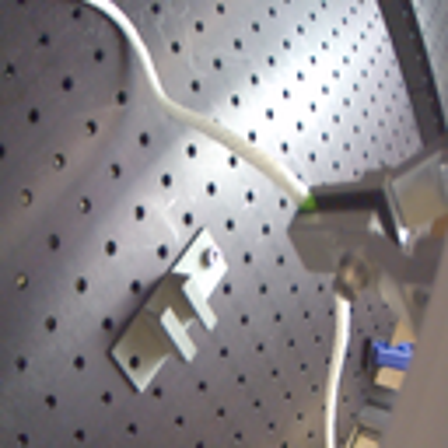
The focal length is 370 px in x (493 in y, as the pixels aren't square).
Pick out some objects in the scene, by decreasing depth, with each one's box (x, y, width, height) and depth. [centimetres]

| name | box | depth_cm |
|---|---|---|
| blue plastic clip | [371, 340, 42, 31] | 36.8 |
| metal bracket | [112, 231, 116, 161] | 22.2 |

